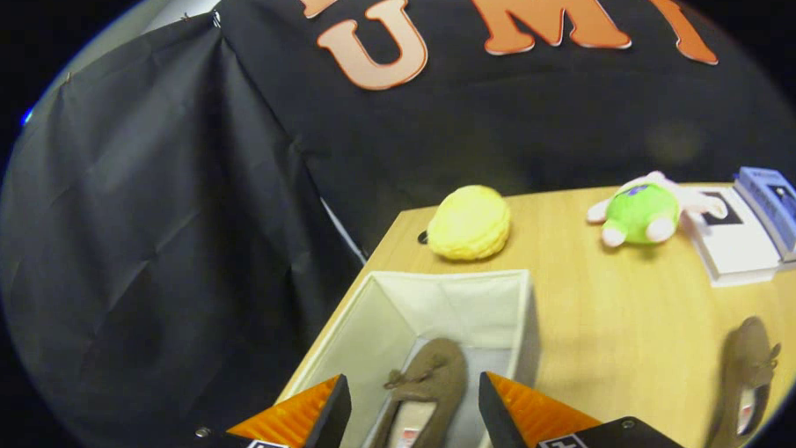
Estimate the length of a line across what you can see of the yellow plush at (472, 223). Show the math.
Real size ≈ 15.3 cm
Opposite edges: (427, 223), (511, 223)
Apparent size = 511 - 427 = 84 px
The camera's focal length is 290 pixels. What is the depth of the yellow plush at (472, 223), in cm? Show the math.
Depth = focal length × real size / apparent size = 290 × 15.3 / 84 = 52.8 cm
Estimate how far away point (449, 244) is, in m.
0.502
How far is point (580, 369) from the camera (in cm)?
29.8
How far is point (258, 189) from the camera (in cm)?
79.0
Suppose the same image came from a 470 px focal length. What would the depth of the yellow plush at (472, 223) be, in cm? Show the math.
Depth = focal length × real size / apparent size = 470 × 15.3 / 84 = 85.6 cm
